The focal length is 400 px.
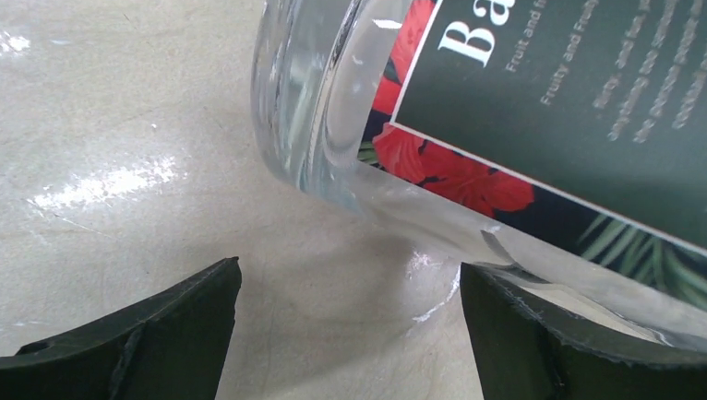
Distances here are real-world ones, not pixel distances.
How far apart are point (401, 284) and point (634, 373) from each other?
12.7cm

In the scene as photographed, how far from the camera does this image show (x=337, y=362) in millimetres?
171

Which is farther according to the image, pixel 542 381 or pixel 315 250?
pixel 315 250

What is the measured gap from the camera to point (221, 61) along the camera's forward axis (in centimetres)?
15.9

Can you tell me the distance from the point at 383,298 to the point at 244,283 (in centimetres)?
6.0

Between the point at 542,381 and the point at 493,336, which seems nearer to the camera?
the point at 542,381

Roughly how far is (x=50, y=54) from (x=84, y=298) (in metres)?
0.09

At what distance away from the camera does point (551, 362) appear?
7.4cm

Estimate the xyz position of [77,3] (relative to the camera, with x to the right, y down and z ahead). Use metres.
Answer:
(-0.100, -0.071, 0.148)

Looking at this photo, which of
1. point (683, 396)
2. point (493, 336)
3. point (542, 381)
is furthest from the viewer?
point (493, 336)

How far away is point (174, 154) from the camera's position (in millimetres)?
156

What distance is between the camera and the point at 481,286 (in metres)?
0.12

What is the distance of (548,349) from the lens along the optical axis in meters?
0.08

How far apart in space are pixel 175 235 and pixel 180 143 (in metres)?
0.04

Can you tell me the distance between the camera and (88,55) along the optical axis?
149 millimetres

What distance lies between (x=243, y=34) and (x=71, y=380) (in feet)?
0.44

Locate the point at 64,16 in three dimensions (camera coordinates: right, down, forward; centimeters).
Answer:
(-10.4, -6.6, 14.7)

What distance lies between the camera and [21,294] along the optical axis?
14.5 centimetres

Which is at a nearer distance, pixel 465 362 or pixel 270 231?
pixel 270 231

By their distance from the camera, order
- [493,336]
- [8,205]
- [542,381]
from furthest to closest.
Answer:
[8,205] → [493,336] → [542,381]

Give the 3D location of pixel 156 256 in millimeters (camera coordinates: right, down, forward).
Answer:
(-76, 22, 155)

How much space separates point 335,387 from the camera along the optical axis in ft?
0.56

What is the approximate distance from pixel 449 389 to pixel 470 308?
0.237 ft
